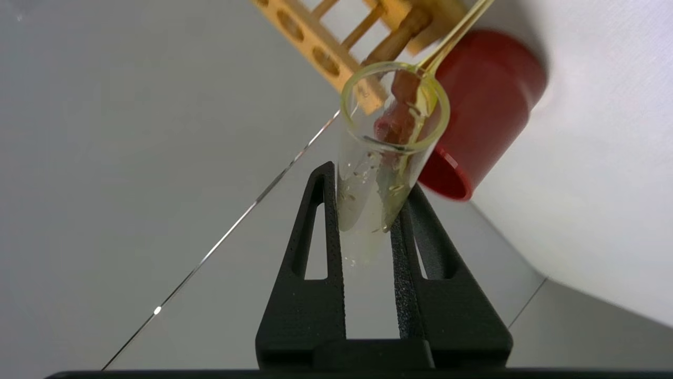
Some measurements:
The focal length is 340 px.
Find the depth of the spot at pixel (x=435, y=172). In cm, please. Reply in plain English. -> It's about 26.6 cm away.
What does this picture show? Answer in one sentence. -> It shows a black gripper holding a clear tube in front of a red cup and a wooden rack on a pale surface.
Which of the spot at pixel (x=125, y=112) and the spot at pixel (x=495, y=152) is the camera farther from? Reply in plain English. -> Looks like the spot at pixel (x=125, y=112).
quick check: the red cup at (x=481, y=113) or the spot at pixel (x=258, y=259) closer to cam? Reply in plain English. -> That's the red cup at (x=481, y=113).
How far is the red cup at (x=481, y=113) away from the spot at pixel (x=258, y=259) (cm)? Reply in plain English. -> 32.4 cm or so.
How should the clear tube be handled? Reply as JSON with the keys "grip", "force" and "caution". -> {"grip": "hold it by the sides of its body, below the rim", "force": "gentle but firm", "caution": "it may be breakable, so avoid squeezing hard or knocking it against other objects"}
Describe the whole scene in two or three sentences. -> A black two-fingered gripper holds a clear tube, open at the top, with a yellowish stick-like item at its mouth. Behind it are a red cup lying on its side and a wooden rack with round holes. The surface around them is plain and pale grey or white, and a thin shiny rod or wire runs diagonally on the left.
